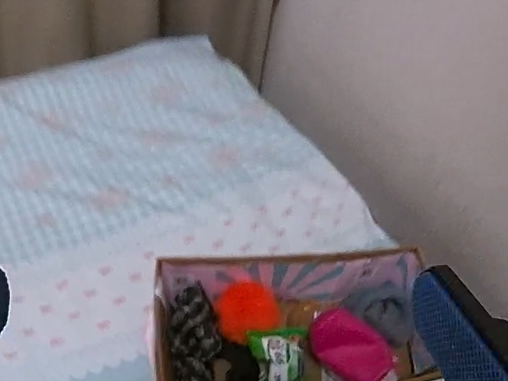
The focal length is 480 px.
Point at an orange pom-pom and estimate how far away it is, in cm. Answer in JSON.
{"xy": [248, 305], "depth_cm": 51.2}
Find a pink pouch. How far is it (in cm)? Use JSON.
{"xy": [348, 343], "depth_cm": 46.9}
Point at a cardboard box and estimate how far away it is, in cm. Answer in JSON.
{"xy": [309, 280], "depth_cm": 53.9}
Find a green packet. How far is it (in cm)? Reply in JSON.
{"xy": [278, 347], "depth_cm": 48.2}
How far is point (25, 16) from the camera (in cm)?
85.9
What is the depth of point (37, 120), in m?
0.767
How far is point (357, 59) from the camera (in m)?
0.869
